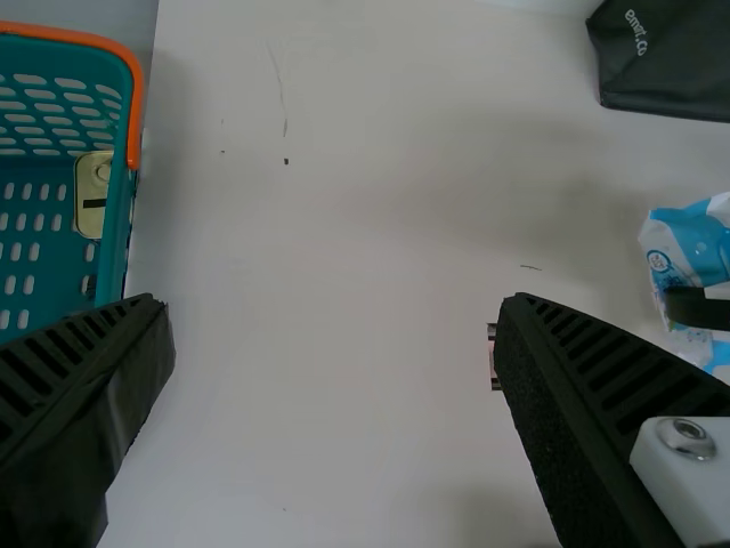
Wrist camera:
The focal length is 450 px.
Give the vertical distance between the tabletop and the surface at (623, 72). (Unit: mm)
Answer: around 44 millimetres
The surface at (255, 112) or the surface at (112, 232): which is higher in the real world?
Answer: the surface at (112, 232)
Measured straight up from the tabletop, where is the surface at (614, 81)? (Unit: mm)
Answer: around 34 millimetres
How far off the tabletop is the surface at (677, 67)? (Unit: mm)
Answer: around 64 millimetres
